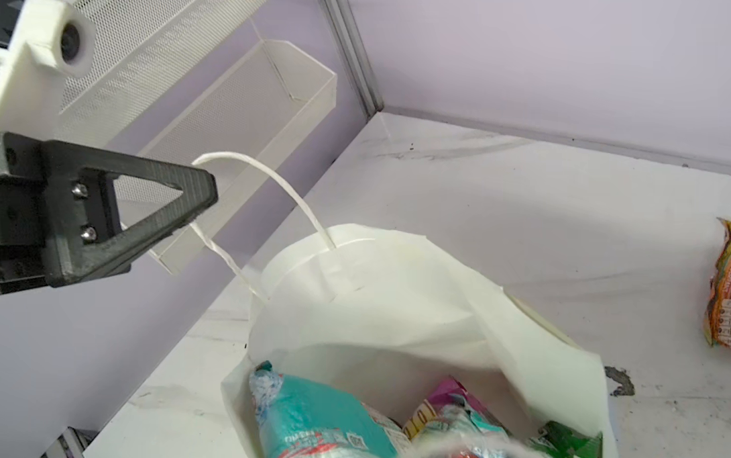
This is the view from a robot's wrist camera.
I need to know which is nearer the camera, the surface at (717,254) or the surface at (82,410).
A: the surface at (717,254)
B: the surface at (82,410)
A: the surface at (717,254)

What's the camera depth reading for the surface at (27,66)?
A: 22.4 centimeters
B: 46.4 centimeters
A: 22.4 centimeters

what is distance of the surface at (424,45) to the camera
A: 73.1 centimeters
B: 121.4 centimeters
A: 73.1 centimeters

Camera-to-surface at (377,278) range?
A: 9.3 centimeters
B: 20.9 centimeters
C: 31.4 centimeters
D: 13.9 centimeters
C: 31.4 centimeters

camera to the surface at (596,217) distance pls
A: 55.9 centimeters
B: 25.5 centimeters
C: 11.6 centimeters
A: 55.9 centimeters

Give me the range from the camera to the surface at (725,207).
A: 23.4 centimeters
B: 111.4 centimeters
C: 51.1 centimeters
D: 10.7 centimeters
C: 51.1 centimeters

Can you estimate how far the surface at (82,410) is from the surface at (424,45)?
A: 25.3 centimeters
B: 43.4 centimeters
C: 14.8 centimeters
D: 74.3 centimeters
D: 74.3 centimeters

